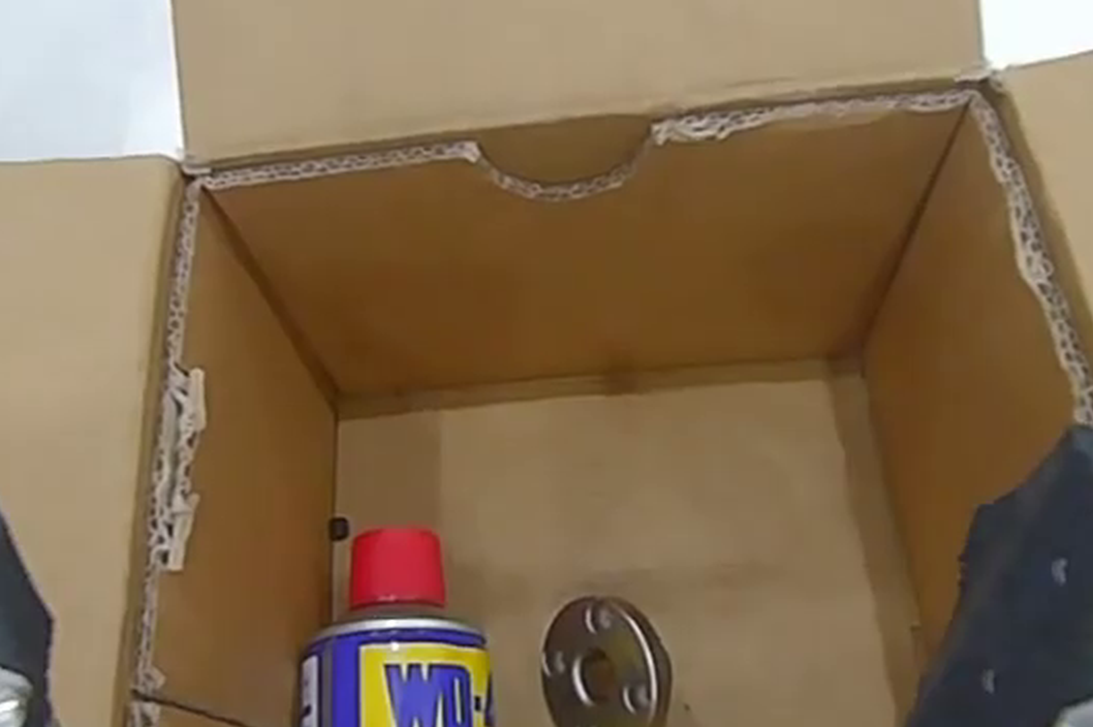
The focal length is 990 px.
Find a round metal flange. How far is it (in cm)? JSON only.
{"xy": [608, 678], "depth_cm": 34.6}
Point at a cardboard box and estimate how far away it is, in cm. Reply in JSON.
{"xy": [635, 269], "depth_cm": 33.9}
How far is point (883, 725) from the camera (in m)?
0.34
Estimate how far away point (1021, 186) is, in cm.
24.8
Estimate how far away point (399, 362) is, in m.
0.39
